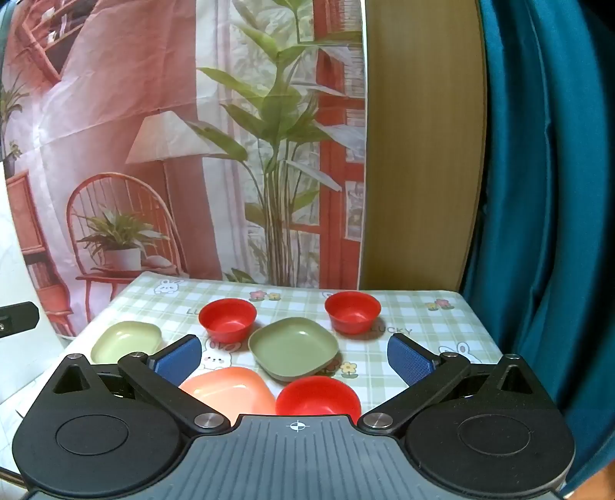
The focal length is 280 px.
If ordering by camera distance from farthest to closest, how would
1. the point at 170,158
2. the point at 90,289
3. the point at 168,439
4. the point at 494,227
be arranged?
the point at 90,289 > the point at 170,158 > the point at 494,227 > the point at 168,439

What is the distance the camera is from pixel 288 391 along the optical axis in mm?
381

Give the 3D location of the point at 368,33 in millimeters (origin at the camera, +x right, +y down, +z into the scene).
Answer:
(171, -549, 488)

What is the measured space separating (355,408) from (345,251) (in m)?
0.441

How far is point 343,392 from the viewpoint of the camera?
38.8 centimetres

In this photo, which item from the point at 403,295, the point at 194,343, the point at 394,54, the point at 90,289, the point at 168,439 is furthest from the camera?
the point at 90,289

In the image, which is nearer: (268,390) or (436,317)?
(268,390)

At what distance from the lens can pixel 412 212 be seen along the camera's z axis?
676 mm

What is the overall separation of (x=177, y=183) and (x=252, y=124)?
24.5 cm

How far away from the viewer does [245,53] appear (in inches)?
20.20

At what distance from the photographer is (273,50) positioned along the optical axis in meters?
0.510

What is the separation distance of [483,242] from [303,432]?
0.751 meters

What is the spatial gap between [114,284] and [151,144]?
0.509 m

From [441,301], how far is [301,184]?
1.507ft

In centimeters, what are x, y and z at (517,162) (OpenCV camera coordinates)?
(51.0, -24.7, 48.1)

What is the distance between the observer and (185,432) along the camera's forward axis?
56 millimetres

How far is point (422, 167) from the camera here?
62.0cm

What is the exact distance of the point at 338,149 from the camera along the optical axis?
0.618 meters

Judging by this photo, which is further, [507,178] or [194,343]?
[507,178]

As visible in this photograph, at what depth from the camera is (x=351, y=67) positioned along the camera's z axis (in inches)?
20.58

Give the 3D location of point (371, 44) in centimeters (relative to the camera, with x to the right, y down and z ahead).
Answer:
(17.7, -52.3, 50.1)

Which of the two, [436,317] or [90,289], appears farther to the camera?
[90,289]

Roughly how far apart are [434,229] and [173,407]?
74.6 centimetres
